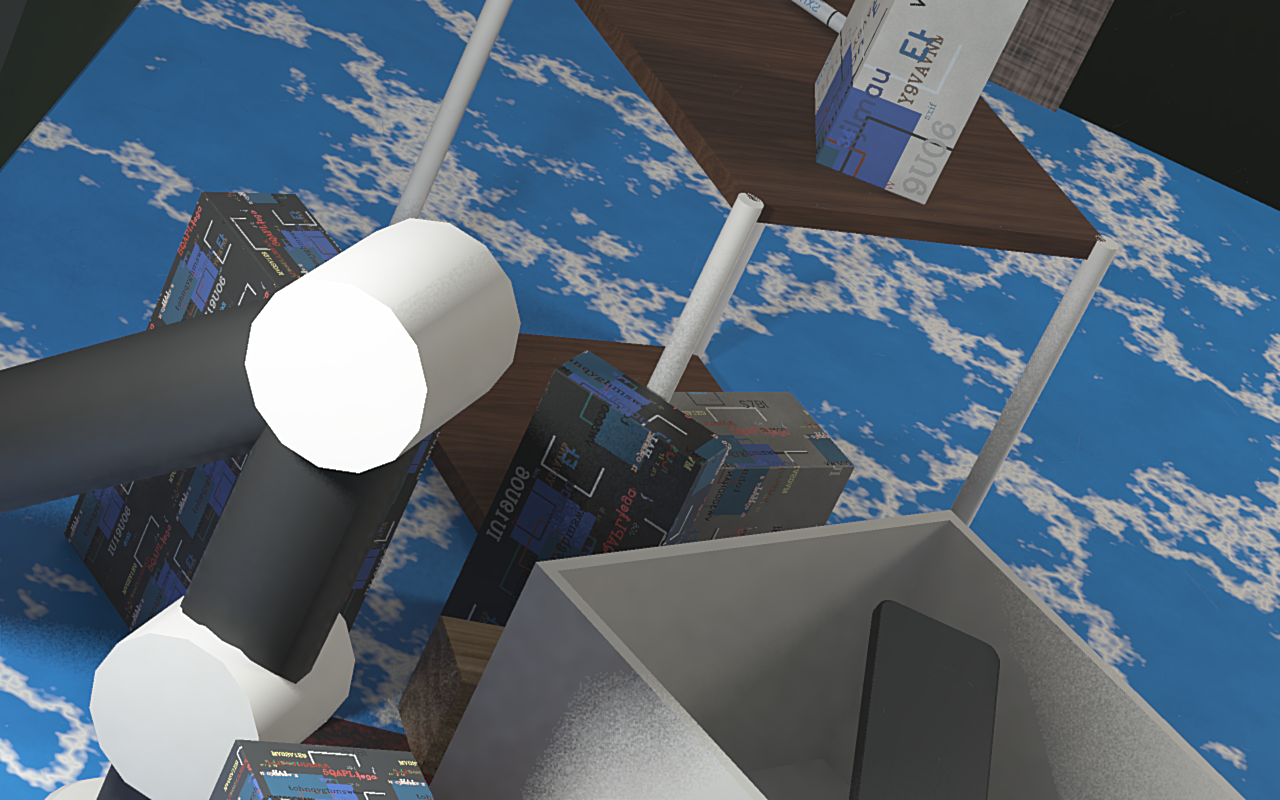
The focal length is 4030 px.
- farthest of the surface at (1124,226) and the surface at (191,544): surface at (1124,226)
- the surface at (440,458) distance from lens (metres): 2.30
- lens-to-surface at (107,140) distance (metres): 2.47
